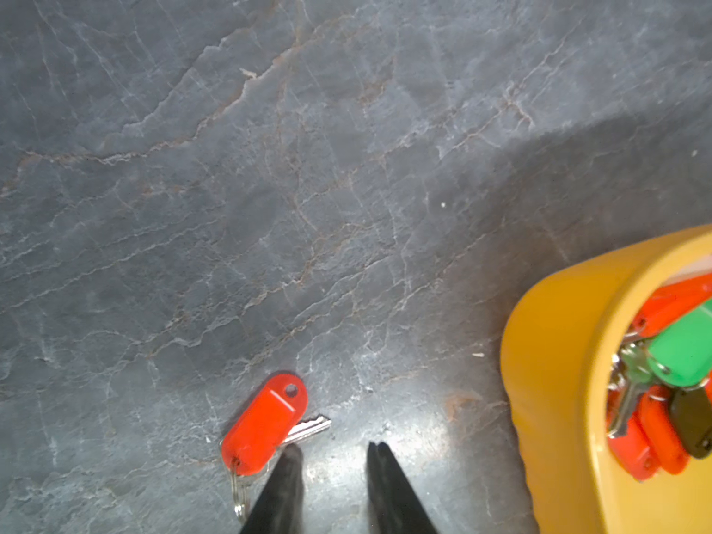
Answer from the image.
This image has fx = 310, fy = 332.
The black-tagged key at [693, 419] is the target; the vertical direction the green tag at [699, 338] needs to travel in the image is down.
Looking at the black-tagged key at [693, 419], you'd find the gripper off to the left in this shot.
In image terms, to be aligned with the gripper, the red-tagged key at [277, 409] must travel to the right.
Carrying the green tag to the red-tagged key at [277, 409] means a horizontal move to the left in the frame.
